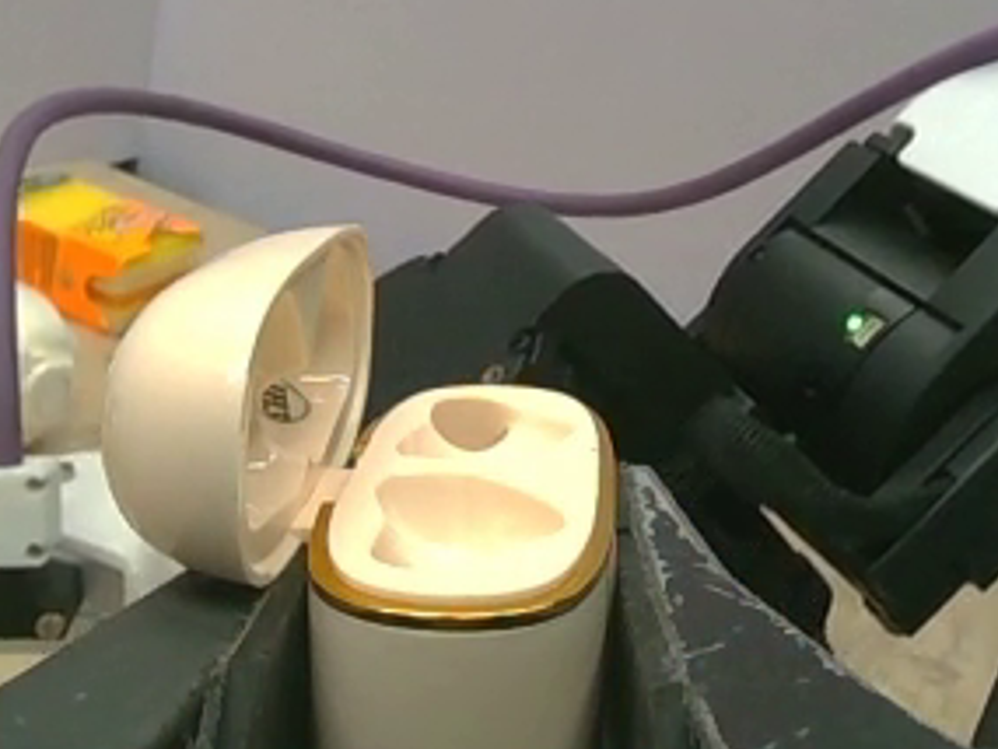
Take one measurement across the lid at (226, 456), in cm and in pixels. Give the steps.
Physical size ≈ 2.8 cm
Opposite edges: (210, 573), (257, 244)
Apparent size = sqrt((257 - 210)^2 + (573 - 244)^2) = 332 px
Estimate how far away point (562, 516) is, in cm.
11.1
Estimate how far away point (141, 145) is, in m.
1.040
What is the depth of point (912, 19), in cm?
75.3
